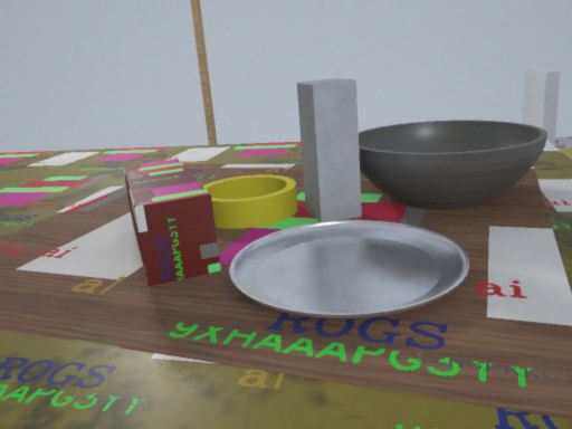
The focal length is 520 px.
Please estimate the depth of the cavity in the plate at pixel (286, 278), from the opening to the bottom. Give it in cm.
0.8 cm.
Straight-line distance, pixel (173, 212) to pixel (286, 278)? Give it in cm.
8.4 cm.
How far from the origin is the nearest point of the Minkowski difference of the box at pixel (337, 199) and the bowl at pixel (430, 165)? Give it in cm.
0.6 cm.
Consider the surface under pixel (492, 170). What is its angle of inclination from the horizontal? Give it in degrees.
66 degrees.
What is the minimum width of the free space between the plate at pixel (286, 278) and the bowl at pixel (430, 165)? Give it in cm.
4.3 cm.
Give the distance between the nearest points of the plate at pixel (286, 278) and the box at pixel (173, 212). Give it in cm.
1.1 cm.
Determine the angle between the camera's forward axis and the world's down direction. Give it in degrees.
72 degrees.
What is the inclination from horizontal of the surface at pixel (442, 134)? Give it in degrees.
69 degrees.
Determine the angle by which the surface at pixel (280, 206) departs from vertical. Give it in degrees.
0 degrees.
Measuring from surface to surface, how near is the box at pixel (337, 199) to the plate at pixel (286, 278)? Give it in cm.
2.5 cm.
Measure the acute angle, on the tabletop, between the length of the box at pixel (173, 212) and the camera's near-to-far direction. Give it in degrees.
18 degrees.
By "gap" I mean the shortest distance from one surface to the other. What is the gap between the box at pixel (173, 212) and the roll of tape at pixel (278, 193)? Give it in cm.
0.8 cm.
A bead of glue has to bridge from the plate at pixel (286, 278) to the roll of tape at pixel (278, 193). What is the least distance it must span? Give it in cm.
4.7 cm.
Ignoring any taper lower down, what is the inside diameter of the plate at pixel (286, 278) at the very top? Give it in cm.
14.7 cm.
